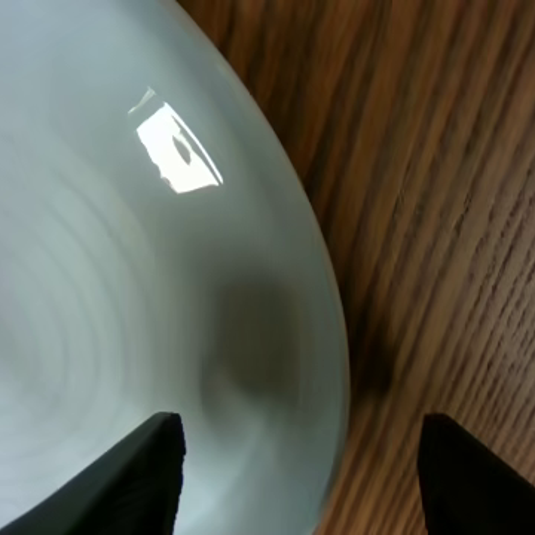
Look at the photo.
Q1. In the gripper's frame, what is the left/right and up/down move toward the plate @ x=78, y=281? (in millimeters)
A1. It's 46 millimeters to the left and 25 millimeters up.

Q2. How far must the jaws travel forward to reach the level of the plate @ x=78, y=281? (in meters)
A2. Still 0.021 meters.

